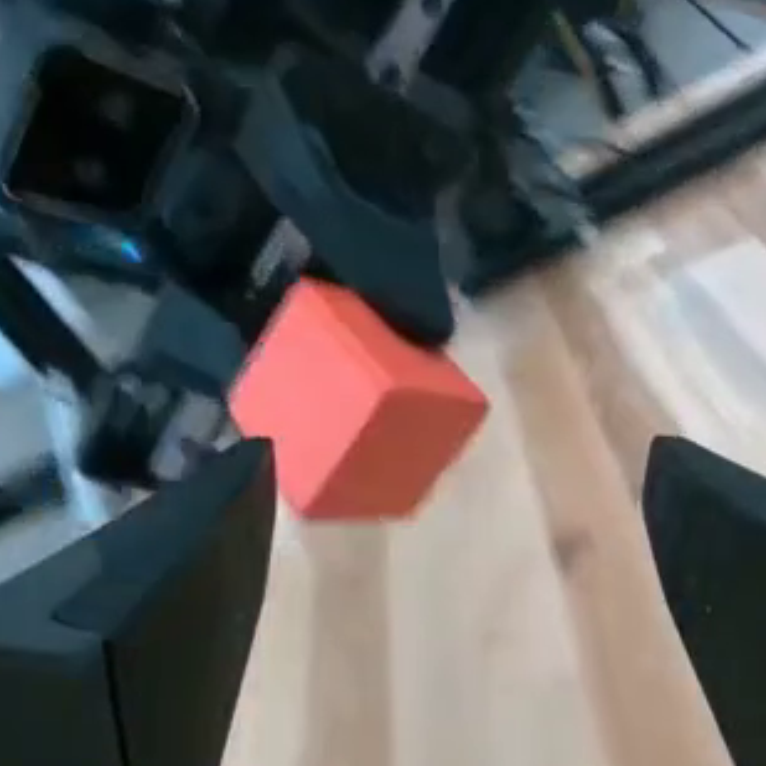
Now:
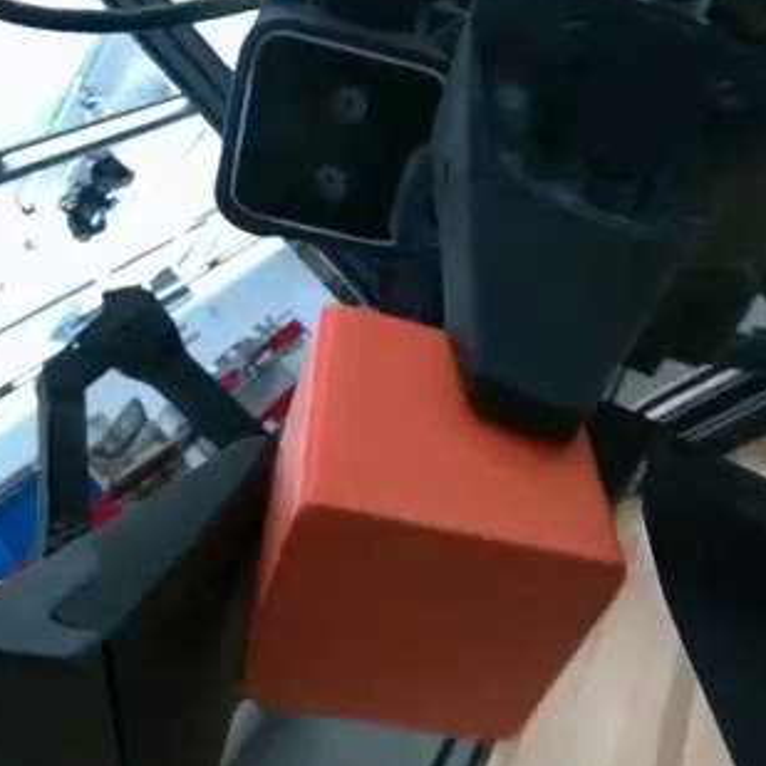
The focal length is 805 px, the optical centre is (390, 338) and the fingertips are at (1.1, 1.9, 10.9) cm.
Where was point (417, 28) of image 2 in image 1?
[150, 46]
